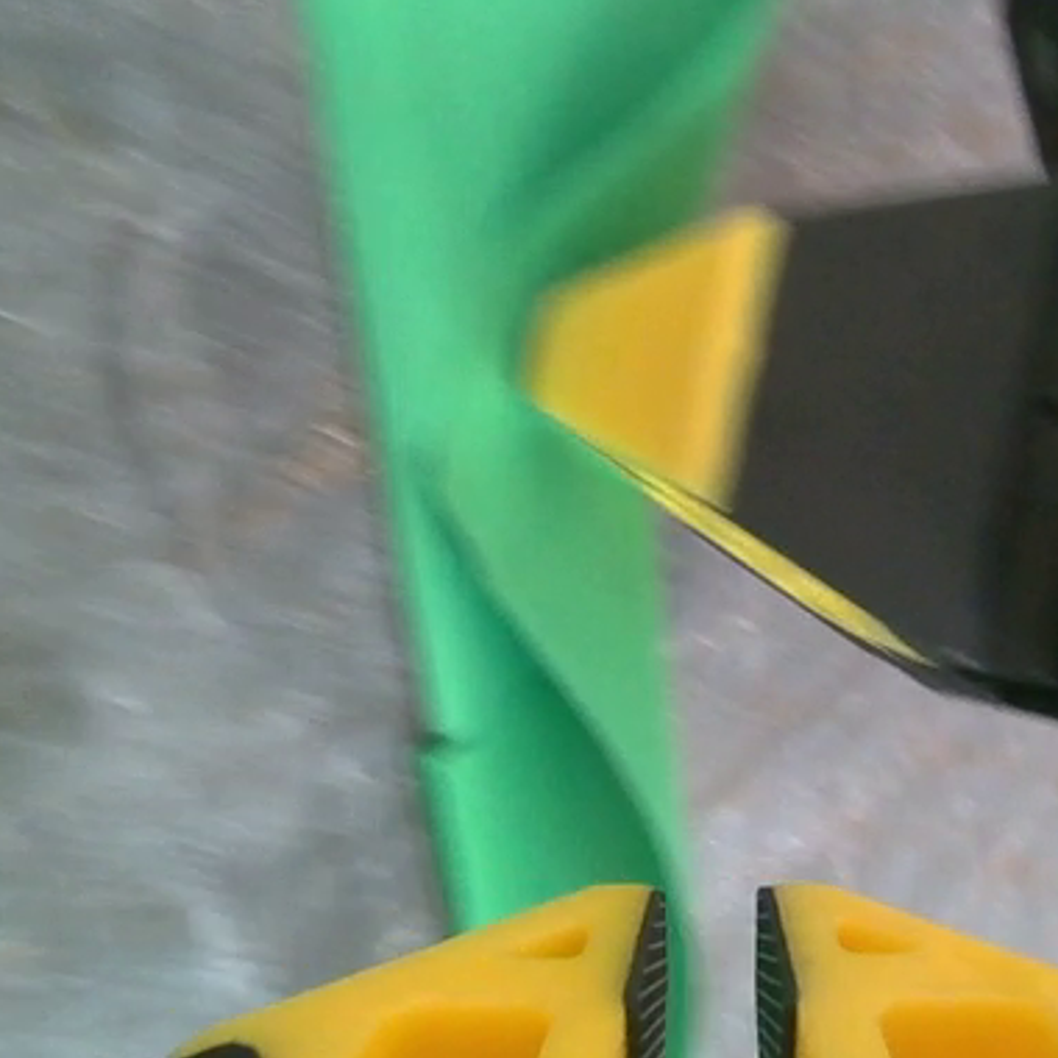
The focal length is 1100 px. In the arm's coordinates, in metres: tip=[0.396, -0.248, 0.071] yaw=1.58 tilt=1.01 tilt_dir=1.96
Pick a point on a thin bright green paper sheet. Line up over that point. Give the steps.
Thin bright green paper sheet: at (522, 126)
Spot straight below the gripper: (292, 791)
Offset right in the picture ≈ 0.041 m
Offset up in the picture ≈ 0.082 m
Picture right, in the arm's axes = (cos(yaw), sin(yaw)) = (cos(1.58), sin(1.58)) = (-0.009, 1.000)
Picture up, in the arm's axes = (-sin(yaw), cos(yaw)) = (-1.000, -0.009)
Move = offset right × picture right + offset up × picture up = 0.041 × (-0.009, 1.000) + 0.082 × (-1.000, -0.009) = (-0.082, 0.040) m
Goal = tip + move = (0.396, -0.248) + (-0.082, 0.040) = (0.314, -0.208) m
Length of the move = √((-0.082)² + 0.040²) = 0.091 m
Already lined up (within 0.02 m)? 0.091 ≥ 0.02, so no
